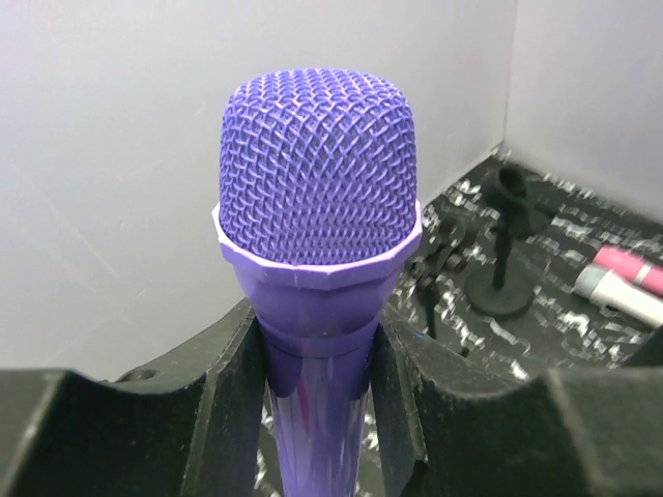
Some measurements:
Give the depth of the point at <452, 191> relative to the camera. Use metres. 0.866 metres from the camera.
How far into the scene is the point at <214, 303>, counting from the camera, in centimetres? Its depth is about 65.4 centimetres.
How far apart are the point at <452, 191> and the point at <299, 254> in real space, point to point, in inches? I get 33.0 inches.
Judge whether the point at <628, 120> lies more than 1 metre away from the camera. No
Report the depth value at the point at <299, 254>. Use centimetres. Roughly 8.7 centimetres.
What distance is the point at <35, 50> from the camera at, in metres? Roughly 0.371 metres.
